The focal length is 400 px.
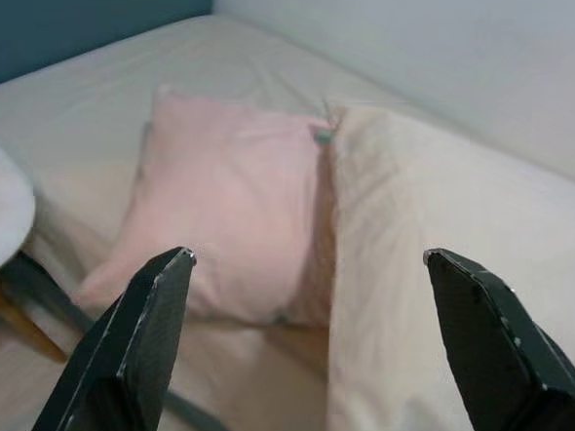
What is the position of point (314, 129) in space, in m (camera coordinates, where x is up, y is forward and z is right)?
(0.121, 0.559, 0.038)

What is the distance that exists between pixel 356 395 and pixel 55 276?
593mm

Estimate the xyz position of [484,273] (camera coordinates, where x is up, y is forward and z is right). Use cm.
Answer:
(-1.3, 9.0, 4.5)

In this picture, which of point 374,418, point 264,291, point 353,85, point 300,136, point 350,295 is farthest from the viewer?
point 353,85

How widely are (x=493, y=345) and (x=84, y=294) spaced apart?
0.498m

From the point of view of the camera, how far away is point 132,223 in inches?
18.47

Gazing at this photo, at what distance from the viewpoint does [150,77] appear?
2.816 feet

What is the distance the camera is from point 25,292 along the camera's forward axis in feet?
2.625

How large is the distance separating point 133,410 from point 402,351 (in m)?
0.245

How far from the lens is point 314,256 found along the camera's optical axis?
44.0 centimetres

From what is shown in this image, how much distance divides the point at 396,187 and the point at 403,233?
0.055m

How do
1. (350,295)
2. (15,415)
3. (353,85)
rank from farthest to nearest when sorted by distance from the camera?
(353,85) → (15,415) → (350,295)

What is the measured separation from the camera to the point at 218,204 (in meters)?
0.460

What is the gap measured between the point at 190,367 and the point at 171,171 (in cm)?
29.1

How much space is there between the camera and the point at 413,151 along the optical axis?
0.413 metres

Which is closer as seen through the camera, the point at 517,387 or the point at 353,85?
the point at 517,387

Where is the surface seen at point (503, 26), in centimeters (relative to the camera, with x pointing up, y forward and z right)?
(42.0, 87.3, 48.0)

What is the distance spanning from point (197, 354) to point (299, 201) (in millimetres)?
267

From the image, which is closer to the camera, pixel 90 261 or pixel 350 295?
pixel 350 295

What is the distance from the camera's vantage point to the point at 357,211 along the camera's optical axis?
381mm

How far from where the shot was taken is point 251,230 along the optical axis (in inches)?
17.56

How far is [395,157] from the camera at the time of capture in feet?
1.341

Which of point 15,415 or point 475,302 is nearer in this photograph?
point 475,302
